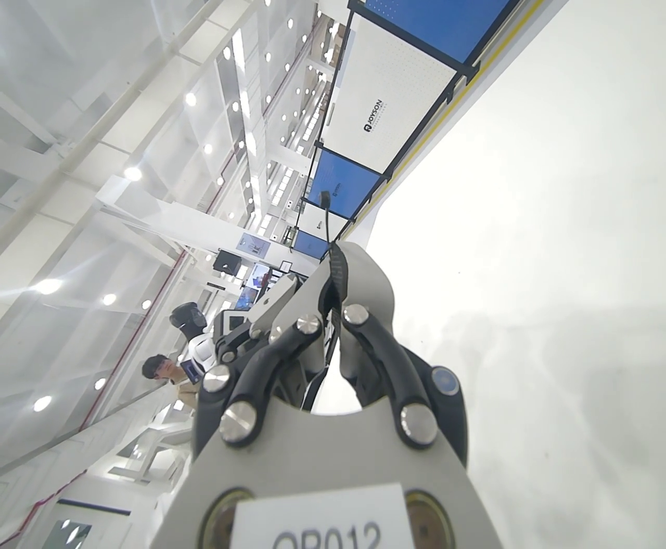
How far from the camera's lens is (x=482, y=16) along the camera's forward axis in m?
1.61

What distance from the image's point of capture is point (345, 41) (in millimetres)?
1973

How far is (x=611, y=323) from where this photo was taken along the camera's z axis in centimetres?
13.0

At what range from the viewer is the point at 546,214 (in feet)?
0.63

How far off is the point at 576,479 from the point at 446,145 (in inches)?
17.41

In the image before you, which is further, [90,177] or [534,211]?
[90,177]

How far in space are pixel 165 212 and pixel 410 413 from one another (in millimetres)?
5810

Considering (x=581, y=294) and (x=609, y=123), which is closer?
(x=581, y=294)

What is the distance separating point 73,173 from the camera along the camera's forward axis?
3846 millimetres

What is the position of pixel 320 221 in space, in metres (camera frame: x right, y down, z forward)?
(-0.306, -0.807, 4.584)

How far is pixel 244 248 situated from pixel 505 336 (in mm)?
5484

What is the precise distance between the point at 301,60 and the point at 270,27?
3.652 feet

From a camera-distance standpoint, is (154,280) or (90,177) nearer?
(90,177)

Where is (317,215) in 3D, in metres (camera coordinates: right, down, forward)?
(-0.355, -0.890, 4.440)

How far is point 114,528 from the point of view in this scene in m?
4.62

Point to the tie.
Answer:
(324, 200)

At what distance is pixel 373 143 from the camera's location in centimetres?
276.7

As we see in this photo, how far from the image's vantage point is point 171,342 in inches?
254.56
